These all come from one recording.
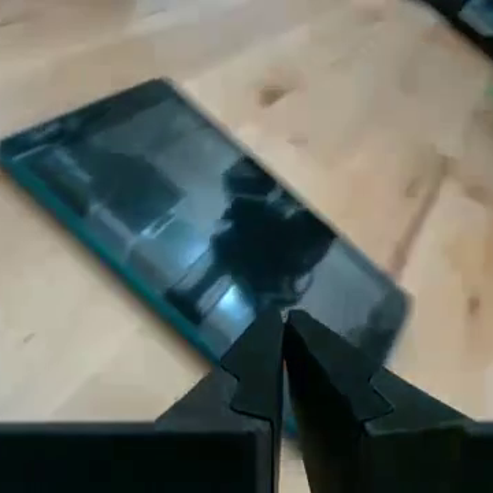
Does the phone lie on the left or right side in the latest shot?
left
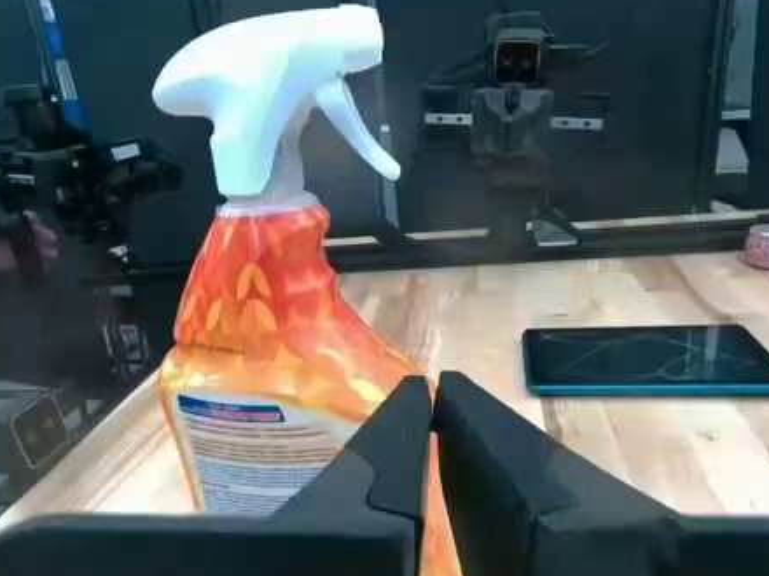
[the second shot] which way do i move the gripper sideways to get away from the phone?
left
